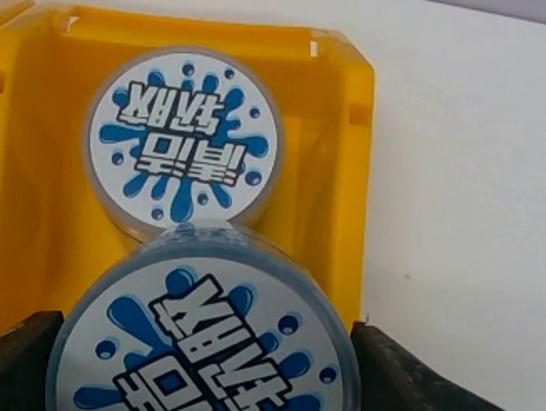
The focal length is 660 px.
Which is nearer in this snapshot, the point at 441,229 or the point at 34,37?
the point at 34,37

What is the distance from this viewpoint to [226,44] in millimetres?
250

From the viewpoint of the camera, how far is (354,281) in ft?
0.652

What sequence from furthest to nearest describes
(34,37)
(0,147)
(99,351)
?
(34,37)
(0,147)
(99,351)

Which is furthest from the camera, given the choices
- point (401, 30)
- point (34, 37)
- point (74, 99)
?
point (401, 30)

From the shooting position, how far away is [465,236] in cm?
28.3

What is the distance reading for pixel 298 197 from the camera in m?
0.273

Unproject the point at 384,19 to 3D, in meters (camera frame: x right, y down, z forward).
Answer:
(0.049, -0.082, 0.303)

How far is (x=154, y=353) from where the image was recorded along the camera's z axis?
11.5cm

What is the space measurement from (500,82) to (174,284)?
0.761ft

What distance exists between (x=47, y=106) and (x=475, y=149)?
0.179 meters

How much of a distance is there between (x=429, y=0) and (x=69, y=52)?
16.3 cm

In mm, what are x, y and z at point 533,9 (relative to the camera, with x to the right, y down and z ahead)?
(113, -85, 301)

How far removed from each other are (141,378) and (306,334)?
0.101ft

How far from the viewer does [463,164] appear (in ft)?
0.954

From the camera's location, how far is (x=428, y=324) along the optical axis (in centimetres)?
27.1

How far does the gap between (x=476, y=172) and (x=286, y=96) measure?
9.0 centimetres

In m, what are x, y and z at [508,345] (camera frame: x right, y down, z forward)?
(0.097, 0.058, 0.273)

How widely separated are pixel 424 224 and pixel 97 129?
14.6cm

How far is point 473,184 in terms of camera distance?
28.9cm

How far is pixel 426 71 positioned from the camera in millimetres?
300

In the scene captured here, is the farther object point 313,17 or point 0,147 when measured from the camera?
point 313,17
